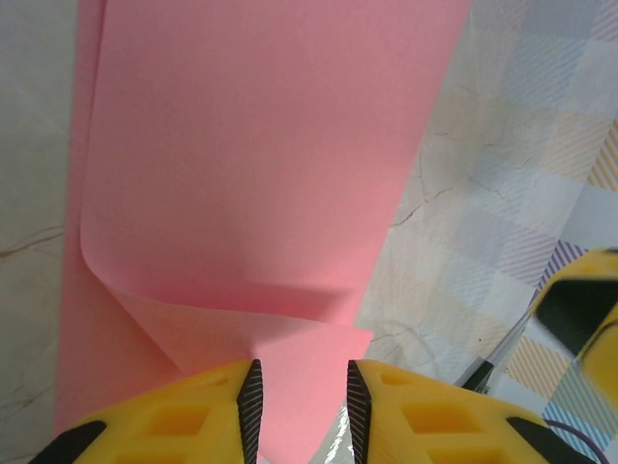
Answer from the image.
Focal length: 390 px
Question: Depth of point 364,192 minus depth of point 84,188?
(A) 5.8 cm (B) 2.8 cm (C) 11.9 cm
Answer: (A) 5.8 cm

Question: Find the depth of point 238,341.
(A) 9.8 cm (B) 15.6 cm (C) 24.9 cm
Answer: (A) 9.8 cm

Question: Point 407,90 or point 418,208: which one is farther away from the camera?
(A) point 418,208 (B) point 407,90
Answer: (A) point 418,208

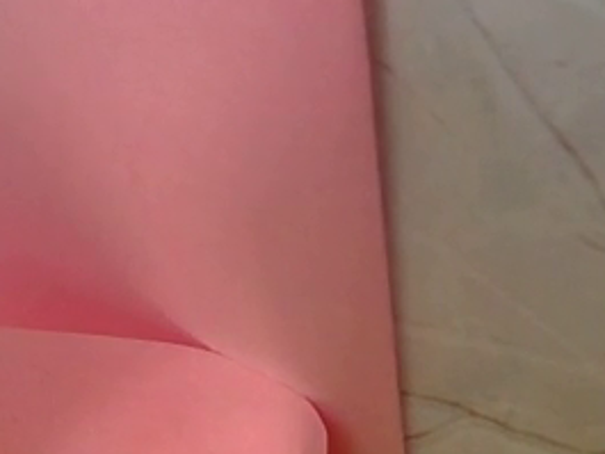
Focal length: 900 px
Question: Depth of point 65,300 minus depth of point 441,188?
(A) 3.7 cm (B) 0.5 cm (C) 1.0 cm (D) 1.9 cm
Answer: (A) 3.7 cm

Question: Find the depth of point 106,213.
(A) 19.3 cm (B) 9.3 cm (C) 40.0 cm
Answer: (B) 9.3 cm

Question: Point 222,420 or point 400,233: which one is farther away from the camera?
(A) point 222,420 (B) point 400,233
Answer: (A) point 222,420

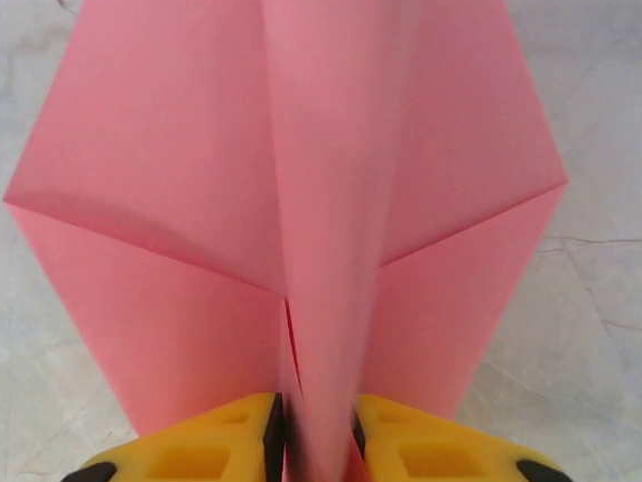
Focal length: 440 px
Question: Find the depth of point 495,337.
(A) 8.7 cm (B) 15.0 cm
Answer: (A) 8.7 cm

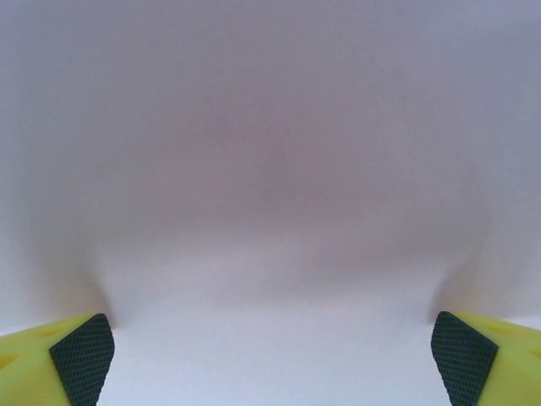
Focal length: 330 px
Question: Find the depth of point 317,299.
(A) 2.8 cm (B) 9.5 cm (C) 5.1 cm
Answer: (B) 9.5 cm

